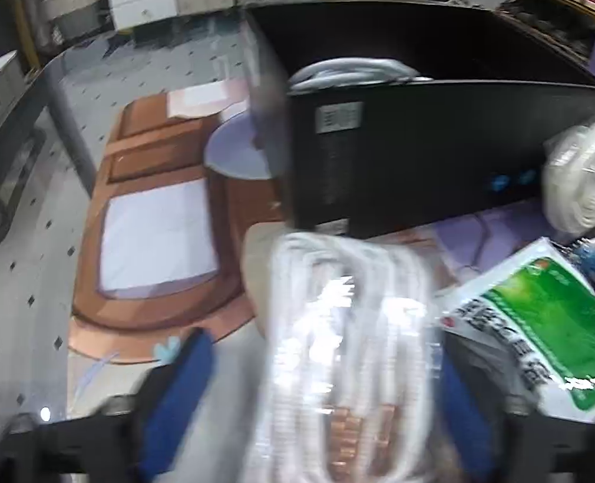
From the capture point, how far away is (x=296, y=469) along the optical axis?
8.2 cm

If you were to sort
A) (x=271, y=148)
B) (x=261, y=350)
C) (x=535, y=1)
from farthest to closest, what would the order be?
(x=535, y=1), (x=271, y=148), (x=261, y=350)

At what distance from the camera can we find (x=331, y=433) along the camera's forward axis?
86 millimetres

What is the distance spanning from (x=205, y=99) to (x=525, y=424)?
0.860 ft

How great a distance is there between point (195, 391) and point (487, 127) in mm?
139

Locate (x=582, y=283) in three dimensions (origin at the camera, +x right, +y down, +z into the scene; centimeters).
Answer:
(10.6, 1.6, 10.4)

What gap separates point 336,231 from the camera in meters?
0.148

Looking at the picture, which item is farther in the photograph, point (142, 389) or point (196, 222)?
point (196, 222)

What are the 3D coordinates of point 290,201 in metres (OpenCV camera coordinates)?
(-0.003, -0.015, 0.132)

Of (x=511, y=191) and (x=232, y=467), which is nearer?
(x=232, y=467)

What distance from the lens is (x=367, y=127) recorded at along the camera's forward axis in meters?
0.111

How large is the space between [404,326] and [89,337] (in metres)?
0.122

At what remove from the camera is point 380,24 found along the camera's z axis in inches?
7.50

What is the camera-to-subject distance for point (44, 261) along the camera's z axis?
70.9cm

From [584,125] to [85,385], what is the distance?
0.251m

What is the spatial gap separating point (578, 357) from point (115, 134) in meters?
0.280

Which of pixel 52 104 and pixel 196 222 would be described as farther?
pixel 52 104

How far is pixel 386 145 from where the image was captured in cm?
11.9

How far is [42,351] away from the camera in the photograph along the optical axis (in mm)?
572

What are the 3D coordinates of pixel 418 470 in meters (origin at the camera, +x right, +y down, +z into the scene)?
(0.032, 0.063, 0.081)

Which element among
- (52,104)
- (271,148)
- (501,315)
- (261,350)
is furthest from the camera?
(52,104)

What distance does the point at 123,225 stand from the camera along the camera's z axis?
6.62 inches
